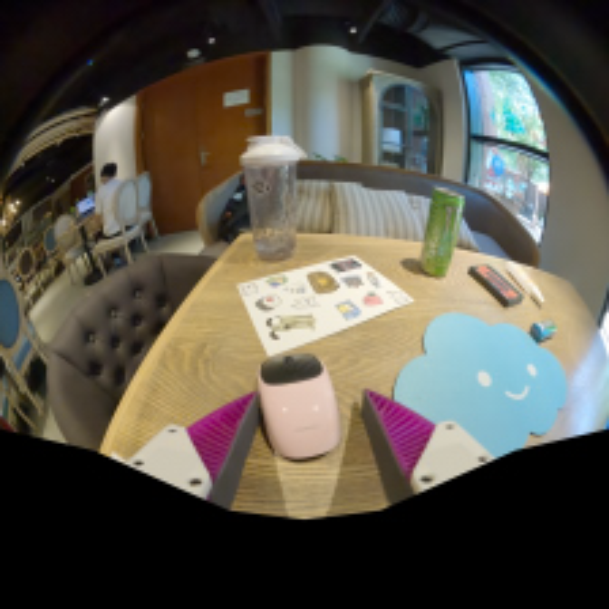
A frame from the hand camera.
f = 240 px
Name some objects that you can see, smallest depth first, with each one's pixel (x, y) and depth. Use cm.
clear plastic shaker bottle: [270, 161]; 29.9 cm
white sticker sheet: [311, 303]; 31.5 cm
green beverage can: [441, 232]; 32.4 cm
gray sofa: [496, 232]; 105.2 cm
striped pillow: [357, 210]; 106.4 cm
striped pillow: [314, 197]; 121.1 cm

